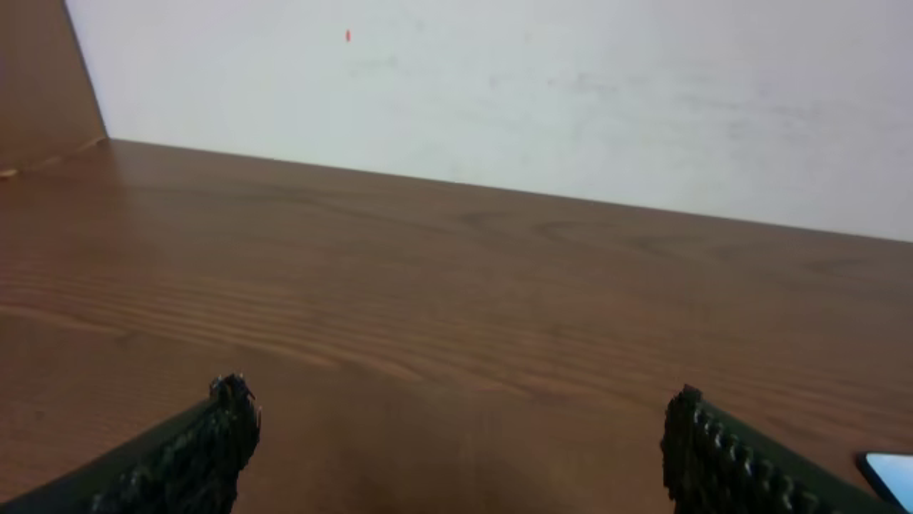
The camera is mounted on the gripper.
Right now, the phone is 35 cm from the gripper tips.
